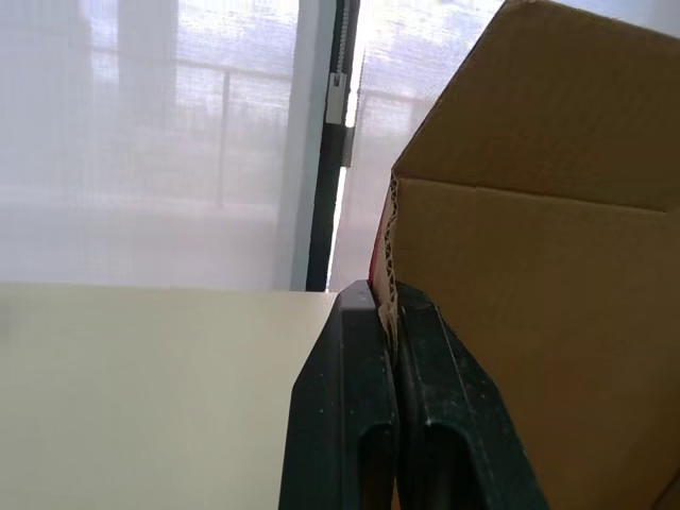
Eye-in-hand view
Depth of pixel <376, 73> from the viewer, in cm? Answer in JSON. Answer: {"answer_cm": 74}
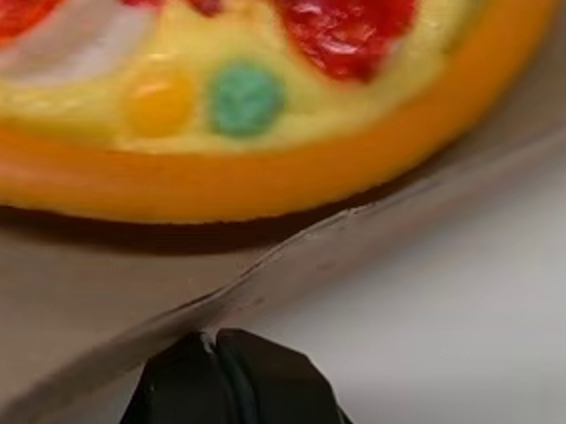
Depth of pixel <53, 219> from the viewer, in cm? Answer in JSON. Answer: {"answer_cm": 13}
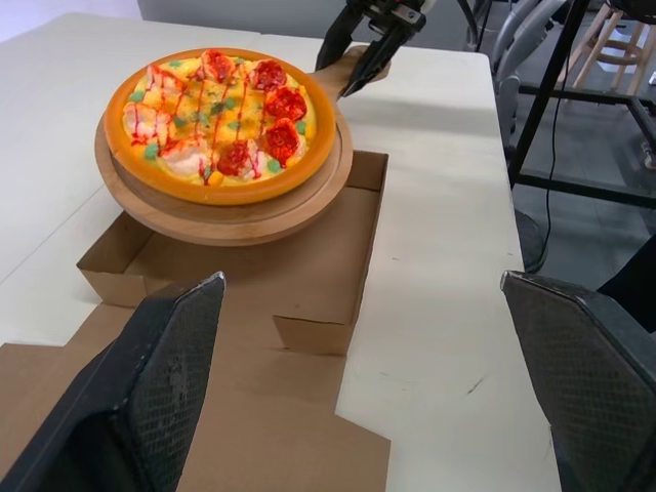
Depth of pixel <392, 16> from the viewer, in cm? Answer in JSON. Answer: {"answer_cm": 35}
